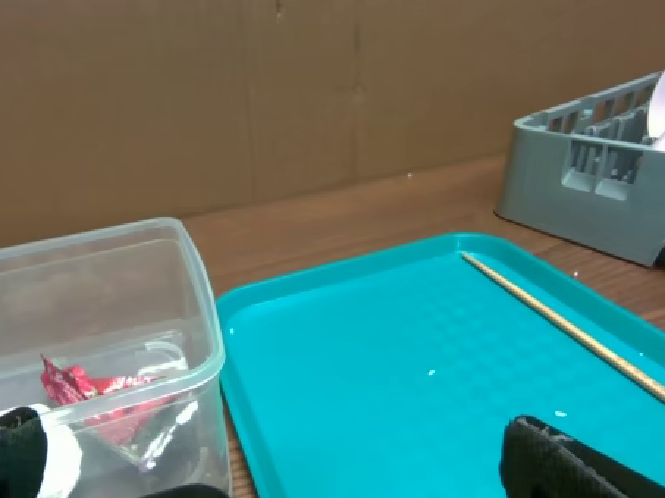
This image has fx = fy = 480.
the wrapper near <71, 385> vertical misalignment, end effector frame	down: 6 inches
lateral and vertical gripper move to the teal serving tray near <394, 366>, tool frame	right: 3 inches, down: 6 inches
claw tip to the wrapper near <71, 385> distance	11 inches
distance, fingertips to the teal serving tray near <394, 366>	11 inches
